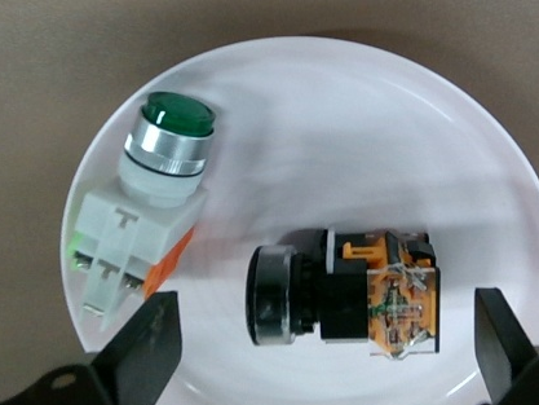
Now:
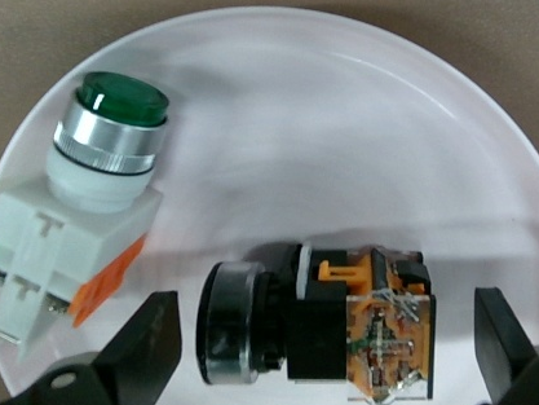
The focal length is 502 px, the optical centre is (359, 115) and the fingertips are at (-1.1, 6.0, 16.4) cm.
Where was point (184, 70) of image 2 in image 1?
[226, 87]
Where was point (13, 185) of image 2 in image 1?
[95, 187]
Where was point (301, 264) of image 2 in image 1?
[329, 245]
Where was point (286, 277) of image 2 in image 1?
[317, 256]
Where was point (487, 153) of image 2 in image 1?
[479, 148]
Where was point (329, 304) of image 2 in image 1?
[353, 277]
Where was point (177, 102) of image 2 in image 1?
[222, 114]
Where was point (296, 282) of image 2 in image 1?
[326, 260]
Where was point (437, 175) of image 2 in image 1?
[438, 166]
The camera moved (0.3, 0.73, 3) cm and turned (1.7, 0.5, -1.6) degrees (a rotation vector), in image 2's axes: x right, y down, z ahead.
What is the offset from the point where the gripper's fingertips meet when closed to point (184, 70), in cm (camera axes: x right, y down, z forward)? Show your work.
Same point in image 1: (226, 87)
Lens distortion: small
With the camera's turn undone = (226, 87) rotated by (-1.7, -0.5, 1.6) degrees = (222, 98)
Disparity in x = 222 - 184 = 38 px
Pixels from centre = 222 - 359 = -137 px
Depth = (focal length * move right - pixels from centre * move ahead) / disparity = (502 * 0.3 - (-137) * 3) / 38 = (150.6 - (-411)) / 38 = 561.6 / 38 = 14.8 cm
Right of the camera = (x - centre x) * depth / focal length = (184 - 359) * 14.8 / 502 = -5.2 cm
Down from the camera = (y - centre y) * depth / focal length = (70 - 115) * 14.8 / 502 = -1.3 cm
Offset = (right, down, depth) - fingertips = (-5.2, -1.3, 14.8) - (-1.1, 6.0, 16.4) = (-4.1, -7.3, -1.6) cm
Between the fingers? no
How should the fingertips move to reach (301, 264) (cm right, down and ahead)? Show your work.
Same point in image 1: (329, 245)
Lens distortion: small
With the camera's turn undone = (329, 245) rotated by (-1.7, -0.5, 1.6) degrees = (320, 260)
Disparity in x = 320 - 301 = 19 px
Pixels from centre = 320 - 359 = -39 px
Depth = (focal length * move right - pixels from centre * move ahead) / disparity = (502 * 0.3 - (-39) * 3) / 19 = (150.6 - (-117)) / 19 = 267.6 / 19 = 14.1 cm
Right of the camera = (x - centre x) * depth / focal length = (301 - 359) * 14.1 / 502 = -1.6 cm
Down from the camera = (y - centre y) * depth / focal length = (264 - 115) * 14.1 / 502 = 4.2 cm
Offset = (right, down, depth) - fingertips = (-1.6, 4.2, 14.1) - (-1.1, 6.0, 16.4) = (-0.5, -1.8, -2.3) cm
Between the fingers? no
